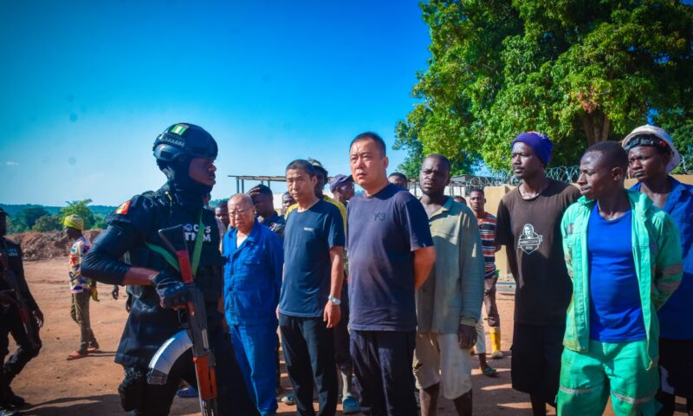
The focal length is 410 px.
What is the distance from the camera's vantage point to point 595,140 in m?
15.3

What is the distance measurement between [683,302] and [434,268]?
1.71 meters

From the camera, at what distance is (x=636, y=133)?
315 cm

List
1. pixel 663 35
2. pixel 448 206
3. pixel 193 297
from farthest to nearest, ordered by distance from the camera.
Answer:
pixel 663 35, pixel 448 206, pixel 193 297

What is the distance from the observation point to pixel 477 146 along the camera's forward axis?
768 inches

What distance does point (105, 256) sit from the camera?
236cm

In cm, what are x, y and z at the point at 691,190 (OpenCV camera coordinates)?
(254, -13, 299)

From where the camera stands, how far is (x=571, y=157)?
17312mm

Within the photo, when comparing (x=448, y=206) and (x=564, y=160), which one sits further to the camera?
(x=564, y=160)

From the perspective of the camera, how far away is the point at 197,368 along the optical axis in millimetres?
2365

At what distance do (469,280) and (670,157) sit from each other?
1.79m

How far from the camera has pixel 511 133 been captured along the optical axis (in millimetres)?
15688

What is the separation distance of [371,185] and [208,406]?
1.76 metres

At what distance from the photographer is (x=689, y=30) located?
14070 mm

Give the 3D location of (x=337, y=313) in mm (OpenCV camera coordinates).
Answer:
(-72, 830, 3207)

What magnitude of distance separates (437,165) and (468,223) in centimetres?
56

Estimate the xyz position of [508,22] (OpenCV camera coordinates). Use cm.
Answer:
(696, -793, 1744)

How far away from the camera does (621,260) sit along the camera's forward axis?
2477mm

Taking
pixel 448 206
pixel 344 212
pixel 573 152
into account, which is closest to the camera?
pixel 448 206

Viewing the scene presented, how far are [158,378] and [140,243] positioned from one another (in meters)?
0.81

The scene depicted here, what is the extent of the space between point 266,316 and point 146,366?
1.68m

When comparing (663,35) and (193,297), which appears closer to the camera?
(193,297)

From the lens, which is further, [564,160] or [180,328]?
[564,160]
